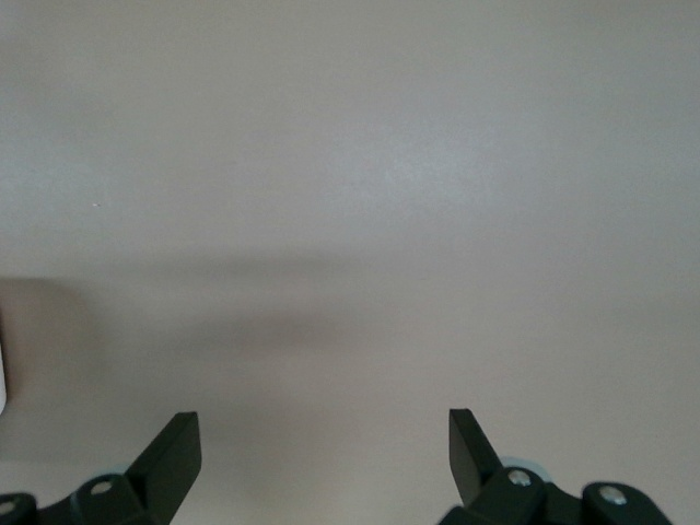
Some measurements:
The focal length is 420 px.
Q: Please report the distance between the lens and the surface at x=18, y=209. [meters]
A: 0.535m.
Q: what depth is the surface at x=279, y=286 at
[meters]
A: 0.549m.
Q: Find the depth of the surface at x=442, y=143. [meters]
A: 0.524m.
Q: What's the distance to the surface at x=588, y=360 from the camera position, in meters?
A: 0.563m.
